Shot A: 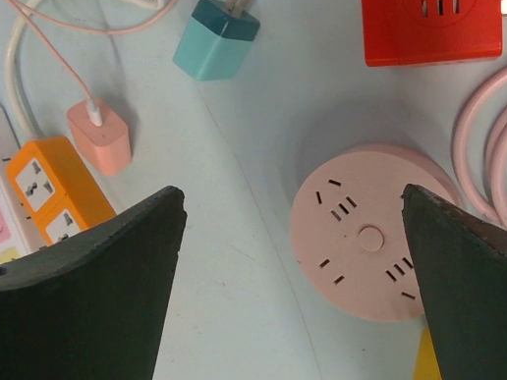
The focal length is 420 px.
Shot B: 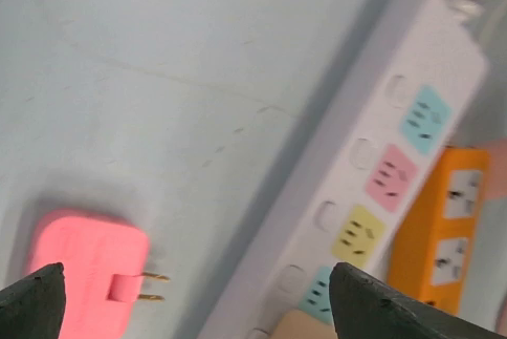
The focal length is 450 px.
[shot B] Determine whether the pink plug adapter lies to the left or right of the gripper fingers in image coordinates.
left
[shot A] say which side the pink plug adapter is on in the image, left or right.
left
